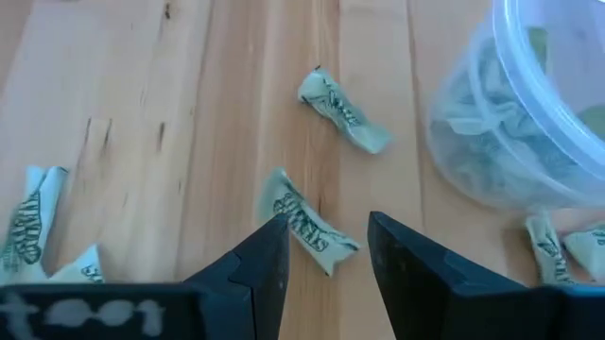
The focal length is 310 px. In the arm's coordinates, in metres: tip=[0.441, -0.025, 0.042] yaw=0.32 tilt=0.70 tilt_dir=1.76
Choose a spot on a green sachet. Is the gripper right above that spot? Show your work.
Green sachet: pixel (328, 245)
Going straight down, the gripper lands at: (319, 239)
Offset right in the image ≈ 0.004 m
Offset up in the image ≈ -0.003 m
Image right, in the arm's axes = (cos(yaw), sin(yaw)) = (cos(0.32), sin(0.32)) = (0.949, 0.315)
Image up, in the arm's axes = (-sin(yaw), cos(yaw)) = (-0.315, 0.949)
Move = offset right * image right + offset up * image up = 0.004 * (0.949, 0.315) + (-0.003) * (-0.315, 0.949) = (0.005, -0.002) m
Goal = tip + move = (0.441, -0.025) + (0.005, -0.002) = (0.446, -0.027) m
Length of the move = sqrt(0.005^2 + (-0.002)^2) = 0.005 m
Lined up (within 0.02 m)? 0.005 < 0.02, so yes
